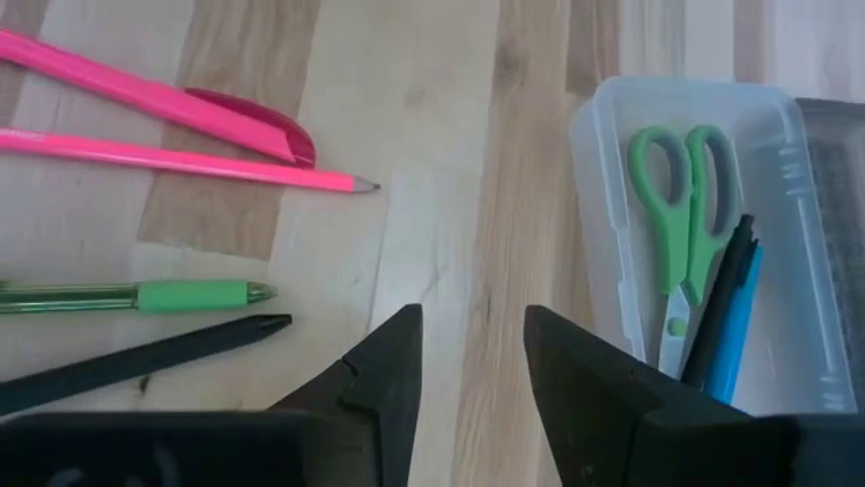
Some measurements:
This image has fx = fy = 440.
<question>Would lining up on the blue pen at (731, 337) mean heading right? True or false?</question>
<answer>true</answer>
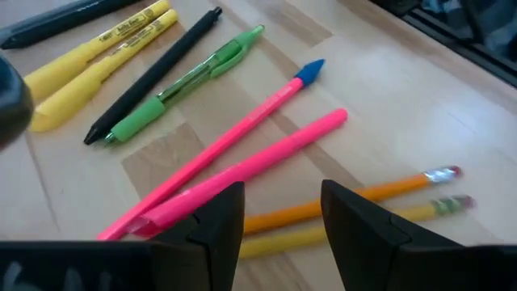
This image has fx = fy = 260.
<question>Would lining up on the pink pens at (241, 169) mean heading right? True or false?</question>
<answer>false</answer>
